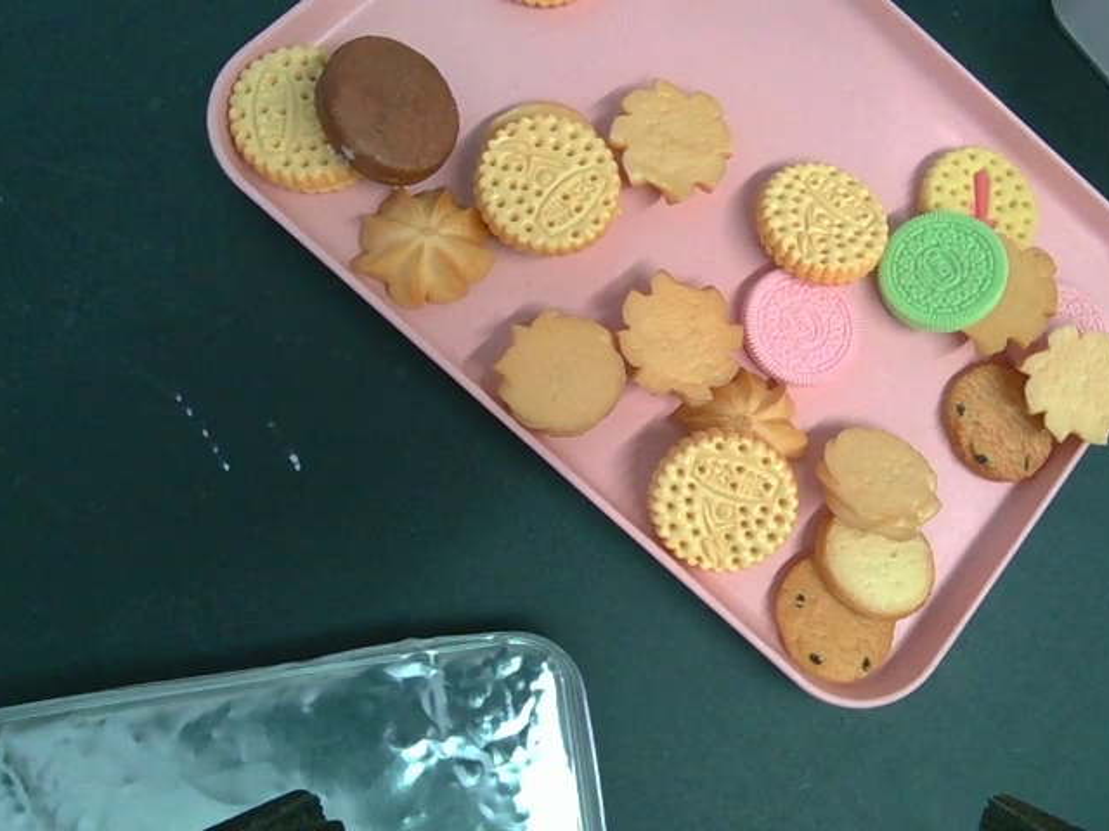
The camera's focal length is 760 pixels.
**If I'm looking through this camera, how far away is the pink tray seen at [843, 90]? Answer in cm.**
29.0 cm or so.

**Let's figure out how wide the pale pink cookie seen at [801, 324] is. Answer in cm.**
About 4.2 cm across.

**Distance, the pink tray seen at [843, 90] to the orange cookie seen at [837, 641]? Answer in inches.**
Roughly 8.1 in.

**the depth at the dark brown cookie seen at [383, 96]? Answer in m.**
I'd estimate 0.232 m.

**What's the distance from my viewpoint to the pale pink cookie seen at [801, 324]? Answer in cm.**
It's roughly 26.4 cm from the lens.

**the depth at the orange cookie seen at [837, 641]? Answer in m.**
0.247 m or so.

